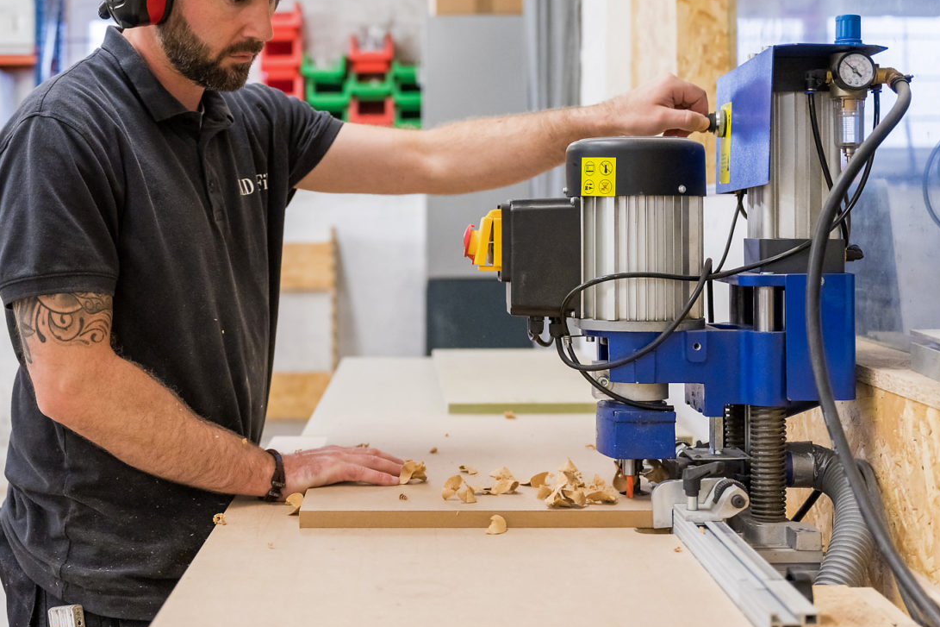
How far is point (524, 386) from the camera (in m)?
1.922
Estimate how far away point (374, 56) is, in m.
5.344
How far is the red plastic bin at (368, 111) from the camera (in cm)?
536.3
